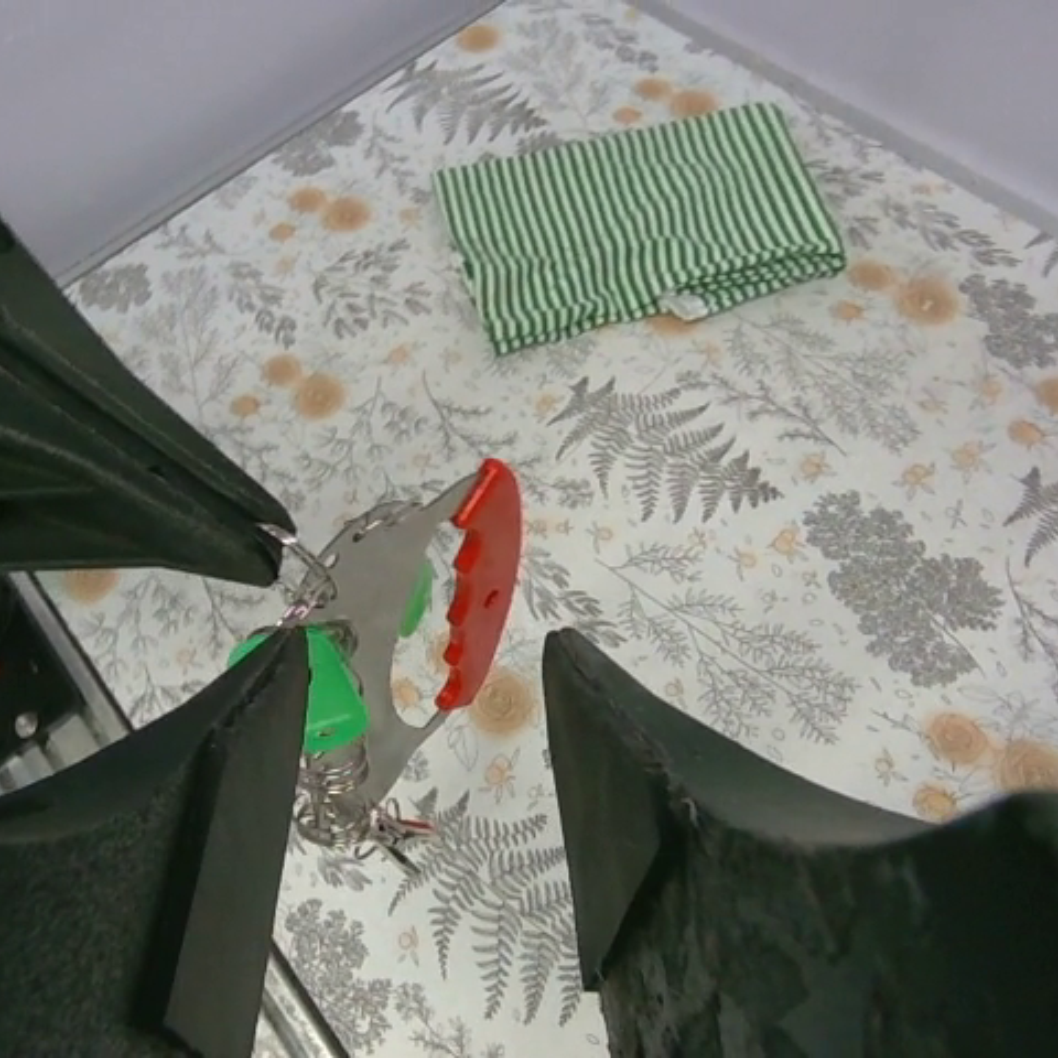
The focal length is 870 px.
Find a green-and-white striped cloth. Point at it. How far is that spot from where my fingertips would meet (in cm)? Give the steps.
Where the fingertips would meet: pixel (427, 646), depth ≈ 14.9 cm
Green-and-white striped cloth: pixel (684, 219), depth ≈ 63.8 cm
Forward = object depth − fingertip depth = 63.8 − 14.9 = 48.9 cm
Right of the fingertips ≈ 18.9 cm
Down from the fingertips ≈ -25.6 cm
Total distance = √(forward² + right² + down²) = √(48.9² + 18.9² + (-25.6)²) = 58.3 cm
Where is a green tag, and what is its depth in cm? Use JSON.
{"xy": [338, 717], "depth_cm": 19.6}
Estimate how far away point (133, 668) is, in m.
0.55
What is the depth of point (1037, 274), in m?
0.60
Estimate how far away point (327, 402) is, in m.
0.62
